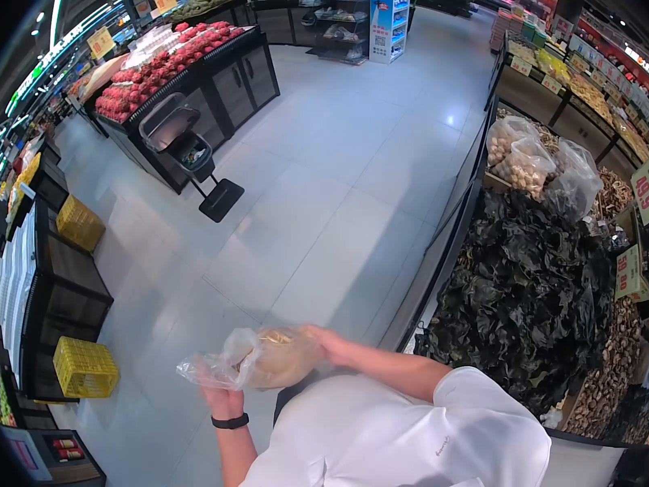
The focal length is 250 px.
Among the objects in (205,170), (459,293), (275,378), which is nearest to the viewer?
(275,378)

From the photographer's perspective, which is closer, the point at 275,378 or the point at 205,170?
the point at 275,378

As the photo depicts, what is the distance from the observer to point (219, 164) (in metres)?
2.126

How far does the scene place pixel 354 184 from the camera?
79.58 inches

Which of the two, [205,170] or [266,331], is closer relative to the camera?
[266,331]

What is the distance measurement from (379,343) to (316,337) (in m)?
0.941

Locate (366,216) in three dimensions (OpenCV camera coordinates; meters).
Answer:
(0.332, -0.214, 1.964)

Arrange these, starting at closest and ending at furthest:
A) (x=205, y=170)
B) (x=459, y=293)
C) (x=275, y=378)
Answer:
(x=275, y=378) → (x=459, y=293) → (x=205, y=170)

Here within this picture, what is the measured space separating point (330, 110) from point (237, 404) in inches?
103.67

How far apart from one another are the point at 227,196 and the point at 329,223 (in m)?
0.910

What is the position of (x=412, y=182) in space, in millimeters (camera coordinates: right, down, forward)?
(754, -526, 2008)

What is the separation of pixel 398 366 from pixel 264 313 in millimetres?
1346

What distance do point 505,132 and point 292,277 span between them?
1593 mm

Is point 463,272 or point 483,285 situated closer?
point 483,285

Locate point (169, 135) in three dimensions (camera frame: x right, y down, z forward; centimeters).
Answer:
(-91.1, -62.8, 114.3)

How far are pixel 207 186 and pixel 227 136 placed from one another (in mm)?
685

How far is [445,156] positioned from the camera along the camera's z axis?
216.5cm

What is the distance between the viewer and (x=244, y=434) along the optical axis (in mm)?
345

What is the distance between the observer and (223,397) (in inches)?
13.96

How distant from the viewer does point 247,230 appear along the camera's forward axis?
1.906 meters

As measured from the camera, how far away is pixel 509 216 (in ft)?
2.310

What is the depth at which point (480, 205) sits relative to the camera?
0.776m

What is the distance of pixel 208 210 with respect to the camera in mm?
1957
